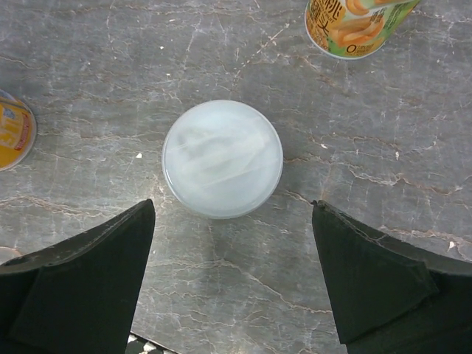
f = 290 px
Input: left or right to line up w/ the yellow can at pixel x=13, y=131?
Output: left
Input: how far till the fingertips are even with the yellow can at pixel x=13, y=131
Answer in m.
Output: 0.078
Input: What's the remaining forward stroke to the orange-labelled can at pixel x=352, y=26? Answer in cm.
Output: 13.2
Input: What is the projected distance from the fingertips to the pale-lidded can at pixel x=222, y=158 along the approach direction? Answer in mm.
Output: 28
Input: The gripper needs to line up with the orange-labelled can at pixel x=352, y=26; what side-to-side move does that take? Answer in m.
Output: 0.086 right
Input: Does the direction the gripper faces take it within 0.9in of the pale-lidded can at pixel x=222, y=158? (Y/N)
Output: Y
